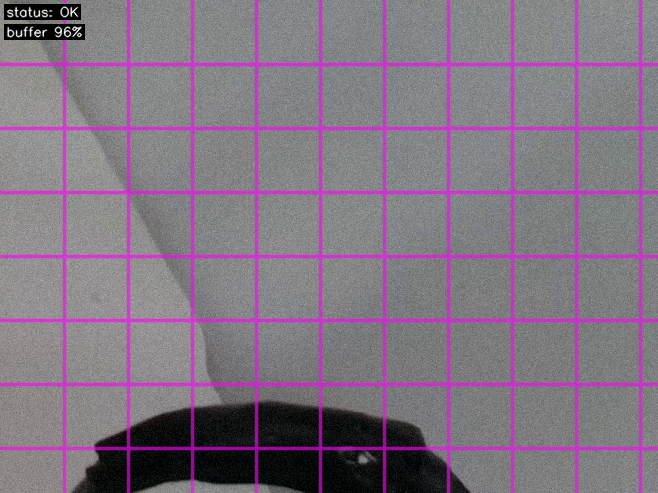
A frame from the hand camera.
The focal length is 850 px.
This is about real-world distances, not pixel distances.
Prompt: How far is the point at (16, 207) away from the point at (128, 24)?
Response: approx 251 mm

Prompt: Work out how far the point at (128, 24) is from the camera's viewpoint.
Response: I'd estimate 692 mm.

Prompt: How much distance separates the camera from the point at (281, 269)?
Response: It's 557 mm away.

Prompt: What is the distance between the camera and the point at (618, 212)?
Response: It's about 447 mm away.

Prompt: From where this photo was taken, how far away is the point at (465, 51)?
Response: 514 mm, roughly.

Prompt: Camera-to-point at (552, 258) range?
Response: 461 mm.

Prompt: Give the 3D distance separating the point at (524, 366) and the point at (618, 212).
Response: It's about 94 mm.

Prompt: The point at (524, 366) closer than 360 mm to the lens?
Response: nope

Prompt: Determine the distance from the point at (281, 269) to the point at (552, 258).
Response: I get 178 mm.

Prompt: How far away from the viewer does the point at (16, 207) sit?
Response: 500 mm from the camera.

